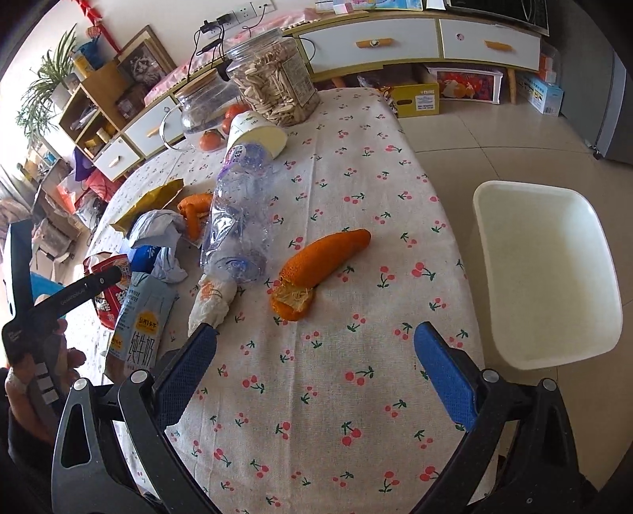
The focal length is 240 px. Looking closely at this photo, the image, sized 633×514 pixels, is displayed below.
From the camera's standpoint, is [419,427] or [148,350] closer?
[419,427]

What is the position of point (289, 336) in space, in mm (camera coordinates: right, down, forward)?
(-20, 58, 174)

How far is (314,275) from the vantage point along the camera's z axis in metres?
0.176

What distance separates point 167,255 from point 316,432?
0.217 metres

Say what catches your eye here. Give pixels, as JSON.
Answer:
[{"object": "potted plant", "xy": [47, 91]}]

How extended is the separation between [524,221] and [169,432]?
513 mm

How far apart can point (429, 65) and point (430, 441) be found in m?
1.073

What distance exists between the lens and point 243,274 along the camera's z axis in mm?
191

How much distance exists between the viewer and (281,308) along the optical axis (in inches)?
6.56

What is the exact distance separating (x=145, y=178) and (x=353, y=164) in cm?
48.2

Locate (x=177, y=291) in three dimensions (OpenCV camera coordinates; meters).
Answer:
(-0.153, 0.037, 0.236)

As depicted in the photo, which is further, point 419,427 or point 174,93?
point 174,93

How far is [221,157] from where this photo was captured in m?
0.343

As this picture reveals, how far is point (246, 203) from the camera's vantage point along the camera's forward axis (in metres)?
0.198

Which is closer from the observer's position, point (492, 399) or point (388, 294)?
point (492, 399)

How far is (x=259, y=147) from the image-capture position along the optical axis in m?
0.240

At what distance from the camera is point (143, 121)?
771 mm

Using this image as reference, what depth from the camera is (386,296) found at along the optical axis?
17.0 cm
